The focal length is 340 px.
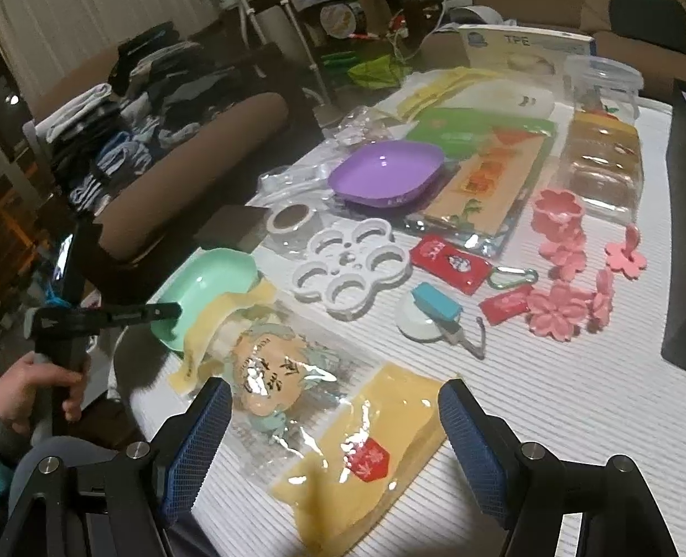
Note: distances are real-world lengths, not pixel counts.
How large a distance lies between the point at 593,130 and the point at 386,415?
343 mm

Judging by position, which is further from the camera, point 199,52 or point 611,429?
point 199,52

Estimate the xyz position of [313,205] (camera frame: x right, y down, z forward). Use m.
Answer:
(-0.035, -0.088, 0.403)

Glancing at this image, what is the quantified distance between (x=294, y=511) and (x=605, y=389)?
22.3 centimetres

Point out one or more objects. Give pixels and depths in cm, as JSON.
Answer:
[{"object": "white flower mould", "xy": [354, 270], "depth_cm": 30.5}, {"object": "purple plate", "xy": [387, 170], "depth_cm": 40.7}, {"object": "yellow packet", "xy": [370, 463], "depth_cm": 18.2}, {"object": "tape roll", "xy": [290, 217], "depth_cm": 37.9}]

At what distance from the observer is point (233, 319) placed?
0.833ft

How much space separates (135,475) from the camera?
6.0cm

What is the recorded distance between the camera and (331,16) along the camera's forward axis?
146.2 centimetres

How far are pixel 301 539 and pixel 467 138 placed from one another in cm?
47.3

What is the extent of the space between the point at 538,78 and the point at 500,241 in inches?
15.49

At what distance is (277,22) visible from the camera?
1.254 metres

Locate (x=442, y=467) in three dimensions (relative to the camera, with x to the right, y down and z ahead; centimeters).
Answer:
(6.2, 11.6, 18.0)

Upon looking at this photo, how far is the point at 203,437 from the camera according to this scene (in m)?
0.085

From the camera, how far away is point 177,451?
0.071 metres

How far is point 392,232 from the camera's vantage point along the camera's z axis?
339mm

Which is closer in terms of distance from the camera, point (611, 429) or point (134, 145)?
point (611, 429)

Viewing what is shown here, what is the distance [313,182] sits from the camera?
44.0cm

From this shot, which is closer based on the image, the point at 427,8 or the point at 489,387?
the point at 489,387
